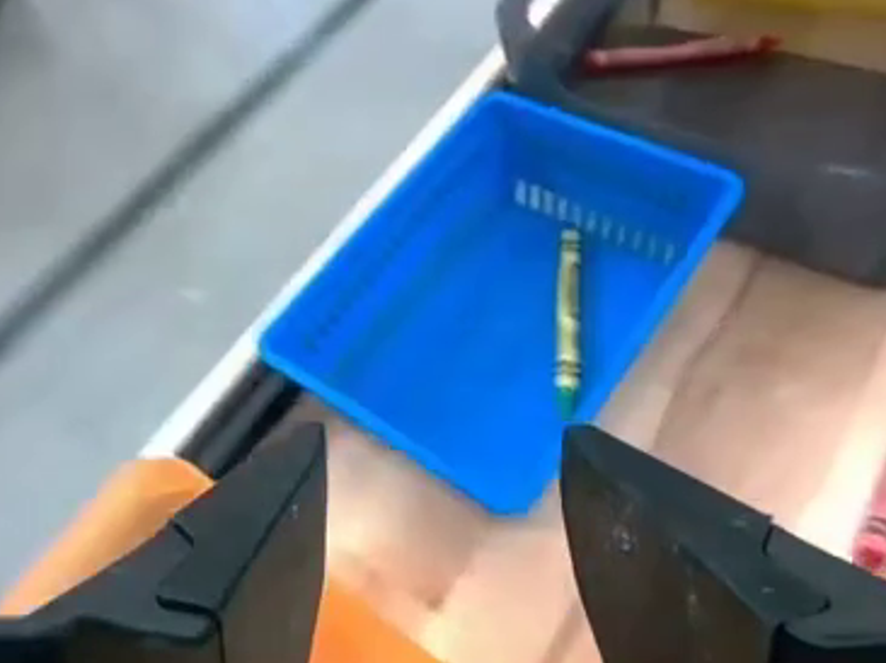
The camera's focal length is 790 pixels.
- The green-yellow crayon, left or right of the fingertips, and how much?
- 6.4 cm to the right
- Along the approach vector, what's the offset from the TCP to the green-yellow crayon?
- 18.3 cm
